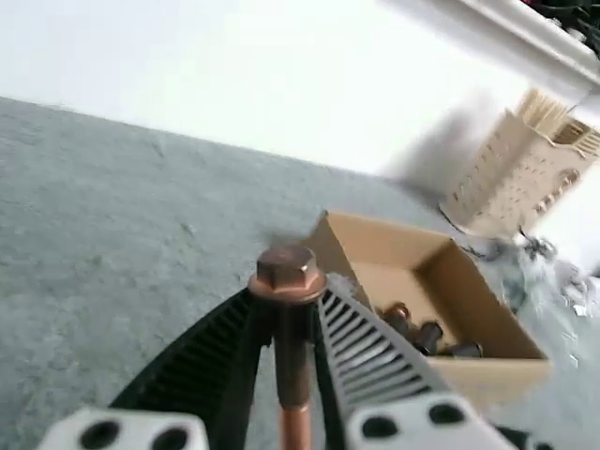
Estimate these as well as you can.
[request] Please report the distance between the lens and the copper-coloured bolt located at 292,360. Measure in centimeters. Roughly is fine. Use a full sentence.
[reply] The distance from the camera to the copper-coloured bolt located at 292,360 is 12cm.
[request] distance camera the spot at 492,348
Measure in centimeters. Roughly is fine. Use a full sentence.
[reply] The camera sees the spot at 492,348 at a depth of 37cm.
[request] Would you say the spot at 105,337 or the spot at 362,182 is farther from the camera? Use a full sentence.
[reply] Between the spot at 105,337 and the spot at 362,182, the greater distance from the camera belongs to the spot at 362,182.
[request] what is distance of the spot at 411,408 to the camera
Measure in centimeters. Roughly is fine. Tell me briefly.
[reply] The camera depth at the spot at 411,408 is 7cm.
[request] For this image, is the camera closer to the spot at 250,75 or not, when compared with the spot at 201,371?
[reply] Nope.
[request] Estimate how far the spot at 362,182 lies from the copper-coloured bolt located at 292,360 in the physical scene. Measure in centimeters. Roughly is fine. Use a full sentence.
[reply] As the crow flies, the copper-coloured bolt located at 292,360 to the spot at 362,182 is 46cm.
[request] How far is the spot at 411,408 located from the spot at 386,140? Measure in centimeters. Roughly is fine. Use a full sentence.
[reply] distance from the spot at 411,408 to the spot at 386,140 is roughly 53cm
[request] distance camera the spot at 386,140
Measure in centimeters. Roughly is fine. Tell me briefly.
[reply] The spot at 386,140 is at a depth of 57cm.
